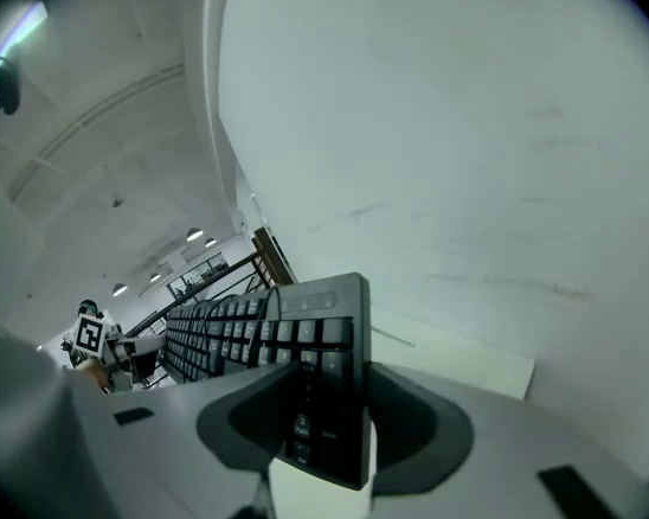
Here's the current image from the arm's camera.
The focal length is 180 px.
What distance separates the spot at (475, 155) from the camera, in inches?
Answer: 6.4
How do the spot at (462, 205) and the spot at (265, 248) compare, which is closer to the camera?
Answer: spot at (462, 205)
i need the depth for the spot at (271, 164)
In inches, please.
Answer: 27.8
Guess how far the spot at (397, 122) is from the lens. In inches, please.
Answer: 8.9
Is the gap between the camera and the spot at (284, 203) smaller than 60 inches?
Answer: yes
